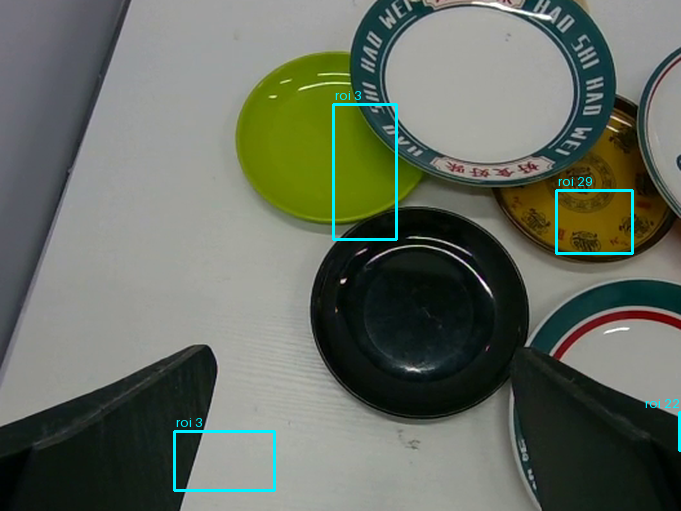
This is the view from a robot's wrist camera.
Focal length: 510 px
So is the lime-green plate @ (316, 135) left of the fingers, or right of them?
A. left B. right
A
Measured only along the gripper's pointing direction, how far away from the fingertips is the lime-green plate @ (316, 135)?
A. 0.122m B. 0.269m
B
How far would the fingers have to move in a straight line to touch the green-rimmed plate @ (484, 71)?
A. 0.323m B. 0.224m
A
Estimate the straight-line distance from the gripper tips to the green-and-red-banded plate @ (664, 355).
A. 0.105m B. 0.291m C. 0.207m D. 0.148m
B
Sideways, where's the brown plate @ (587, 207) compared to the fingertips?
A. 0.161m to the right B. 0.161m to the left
A
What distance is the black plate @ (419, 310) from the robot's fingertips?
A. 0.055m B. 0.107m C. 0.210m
C
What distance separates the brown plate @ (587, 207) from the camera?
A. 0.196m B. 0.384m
B
